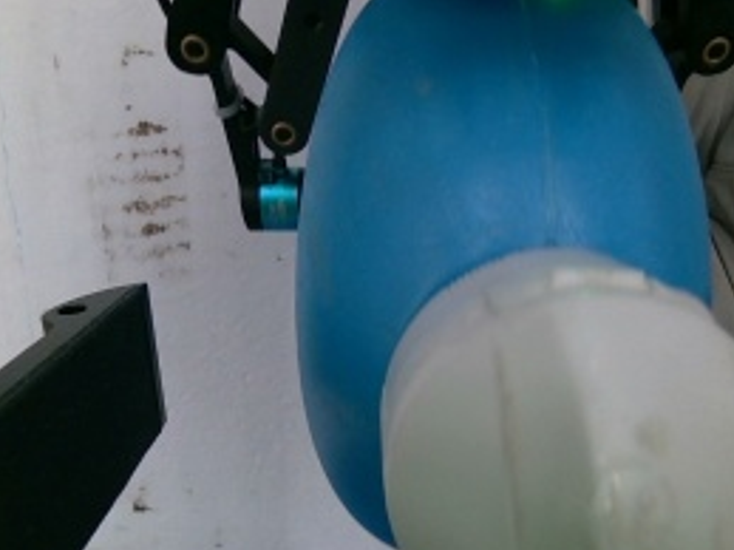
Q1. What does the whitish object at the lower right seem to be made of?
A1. It looks like cloudy, slightly translucent plastic.

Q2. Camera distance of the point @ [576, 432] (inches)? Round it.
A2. 2

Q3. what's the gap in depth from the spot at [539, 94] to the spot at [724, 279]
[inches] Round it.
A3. 14

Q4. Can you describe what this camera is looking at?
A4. A large, rounded blue object fills much of the view, with a cloudy whitish object in front of it at the lower right. Black mechanical linkages with brass-coloured pivots show at the top, and a dark angular part juts in from the lower left. Behind them is a pale, stained surface.

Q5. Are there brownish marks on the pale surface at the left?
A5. Yes, several.

